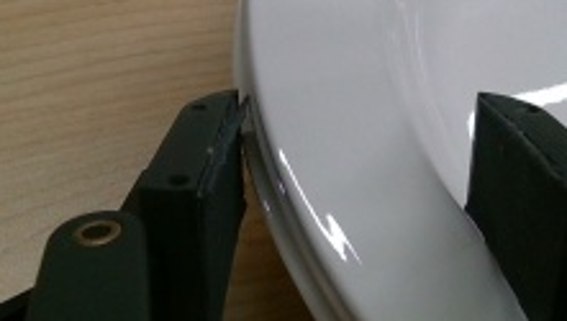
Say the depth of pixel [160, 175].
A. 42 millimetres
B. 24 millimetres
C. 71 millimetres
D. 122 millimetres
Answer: C
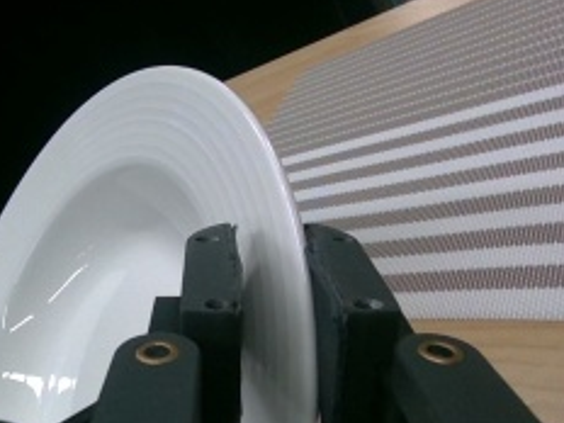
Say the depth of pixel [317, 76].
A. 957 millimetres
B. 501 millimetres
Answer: B
